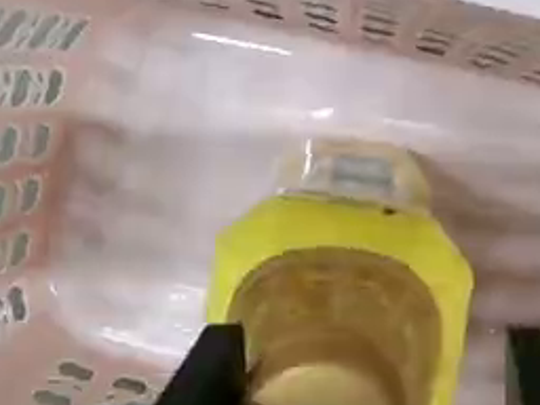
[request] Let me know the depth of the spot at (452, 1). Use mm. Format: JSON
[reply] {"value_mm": 187}
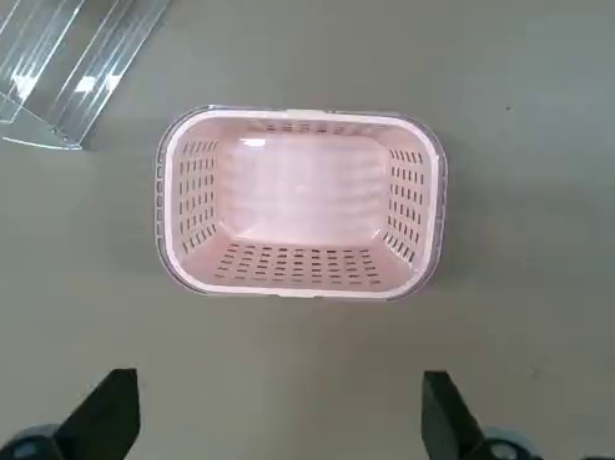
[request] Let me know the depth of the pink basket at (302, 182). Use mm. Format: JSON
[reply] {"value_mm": 668}
